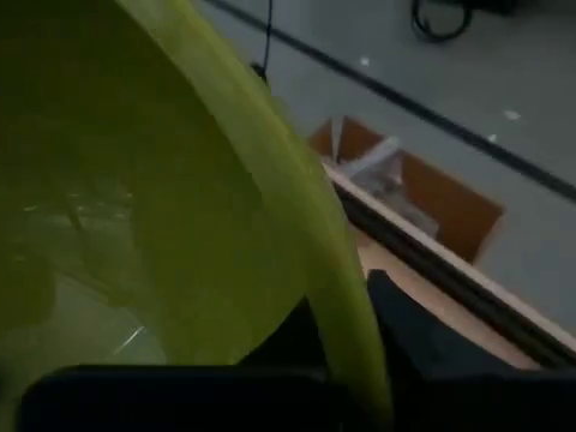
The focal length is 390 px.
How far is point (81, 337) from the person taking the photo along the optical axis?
0.158 meters

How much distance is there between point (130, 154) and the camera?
0.448 feet

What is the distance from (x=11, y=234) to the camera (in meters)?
0.154

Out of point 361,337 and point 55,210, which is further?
point 55,210

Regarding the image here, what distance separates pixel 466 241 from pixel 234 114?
1.954 ft

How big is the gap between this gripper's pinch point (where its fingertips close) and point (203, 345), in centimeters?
6.7

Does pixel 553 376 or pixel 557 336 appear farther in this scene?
pixel 557 336

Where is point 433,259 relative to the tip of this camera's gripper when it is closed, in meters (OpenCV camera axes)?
(0.122, 0.023, 0.257)

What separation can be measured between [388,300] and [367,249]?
312mm

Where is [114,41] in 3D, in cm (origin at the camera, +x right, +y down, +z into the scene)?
(-4.8, -4.9, 11.1)

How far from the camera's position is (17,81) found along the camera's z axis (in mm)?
129

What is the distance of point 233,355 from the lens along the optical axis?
0.139m

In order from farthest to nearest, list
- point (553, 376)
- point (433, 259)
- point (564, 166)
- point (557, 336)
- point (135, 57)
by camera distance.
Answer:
1. point (564, 166)
2. point (433, 259)
3. point (557, 336)
4. point (135, 57)
5. point (553, 376)

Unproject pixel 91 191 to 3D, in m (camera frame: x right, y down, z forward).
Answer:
(-0.072, -0.009, 0.148)

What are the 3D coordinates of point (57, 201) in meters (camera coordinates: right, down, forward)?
(-0.086, -0.006, 0.151)

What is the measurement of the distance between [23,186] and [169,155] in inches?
2.45

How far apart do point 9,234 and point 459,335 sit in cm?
16.1

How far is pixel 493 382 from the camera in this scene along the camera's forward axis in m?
0.039

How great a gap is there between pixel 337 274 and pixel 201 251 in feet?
0.285

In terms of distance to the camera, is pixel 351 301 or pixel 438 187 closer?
pixel 351 301

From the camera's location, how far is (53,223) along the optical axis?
15.4 centimetres

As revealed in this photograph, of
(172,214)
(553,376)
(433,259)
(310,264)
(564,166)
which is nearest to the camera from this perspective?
(553,376)

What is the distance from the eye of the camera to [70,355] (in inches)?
6.14

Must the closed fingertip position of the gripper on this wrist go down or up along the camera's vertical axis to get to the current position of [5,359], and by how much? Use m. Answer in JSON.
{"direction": "down", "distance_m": 0.036}

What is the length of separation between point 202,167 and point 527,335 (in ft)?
1.036

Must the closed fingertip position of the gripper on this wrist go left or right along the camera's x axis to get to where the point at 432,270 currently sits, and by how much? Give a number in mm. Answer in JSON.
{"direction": "right", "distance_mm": 120}

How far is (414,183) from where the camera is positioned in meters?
0.613
